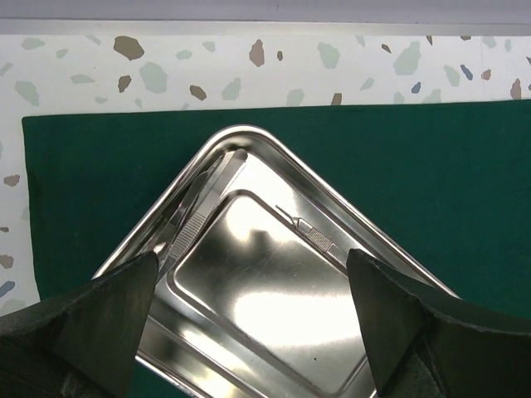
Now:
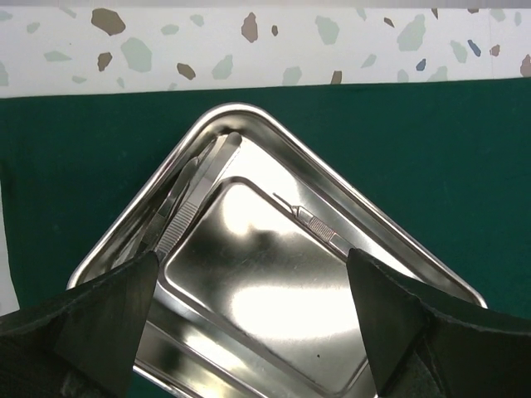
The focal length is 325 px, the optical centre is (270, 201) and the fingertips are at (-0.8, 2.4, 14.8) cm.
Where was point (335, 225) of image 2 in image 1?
[333, 236]
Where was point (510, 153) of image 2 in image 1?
[500, 171]
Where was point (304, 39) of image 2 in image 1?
[306, 64]
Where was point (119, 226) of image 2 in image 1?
[136, 234]
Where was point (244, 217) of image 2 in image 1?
[249, 227]
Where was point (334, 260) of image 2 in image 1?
[332, 269]
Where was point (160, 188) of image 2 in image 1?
[173, 200]
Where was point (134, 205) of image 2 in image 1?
[150, 214]
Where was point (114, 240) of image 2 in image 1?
[130, 246]
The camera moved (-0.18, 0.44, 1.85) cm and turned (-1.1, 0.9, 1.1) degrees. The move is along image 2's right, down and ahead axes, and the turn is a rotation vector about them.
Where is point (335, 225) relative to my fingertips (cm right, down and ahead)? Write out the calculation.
Same point in image 1: (333, 236)
Lens distortion: small
Without the rotation = (333, 236) rotated by (1.1, -0.9, -1.1) degrees = (328, 228)
Parallax in x = 328 - 335 = -7 px, too small to triangulate
Depth ≈ 24.1 cm
Right of the camera = (x - centre x) · depth / focal length = (335 - 270) · 24.1 / 325 = 4.8 cm
Down from the camera = (y - centre y) · depth / focal length = (225 - 201) · 24.1 / 325 = 1.8 cm
Offset = (right, down, depth) - fingertips = (4.8, 1.8, 24.1) - (-0.8, 2.4, 14.8) = (5.6, -0.6, 9.3) cm
Between the fingers? no
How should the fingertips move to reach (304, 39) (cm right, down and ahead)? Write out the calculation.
Same point in image 1: (306, 64)
Lens distortion: small, but there's too little parallax to triangulate reliably
Depth ≈ 23.7 cm
Right of the camera ≈ 2.4 cm
Down from the camera ≈ -12.0 cm
Offset = (right, down, depth) - fingertips = (2.4, -12.0, 23.7) - (-0.8, 2.4, 14.8) = (3.2, -14.4, 8.9) cm
Between the fingers? no
